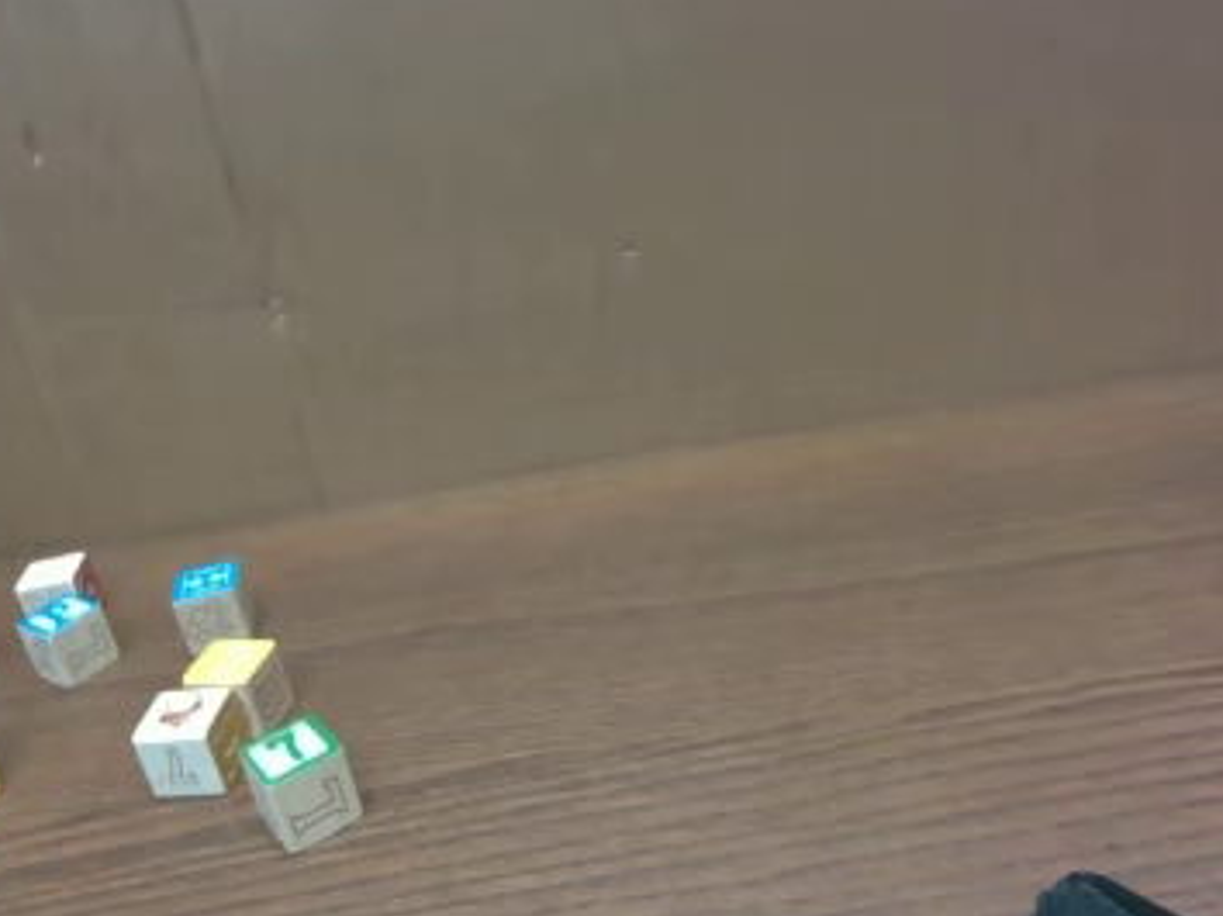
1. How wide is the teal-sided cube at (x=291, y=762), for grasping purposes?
33 mm
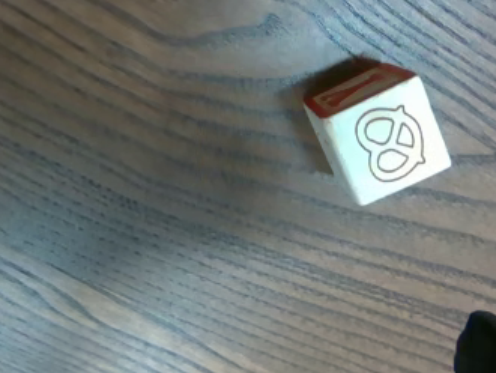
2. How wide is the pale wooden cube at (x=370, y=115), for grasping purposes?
31 mm
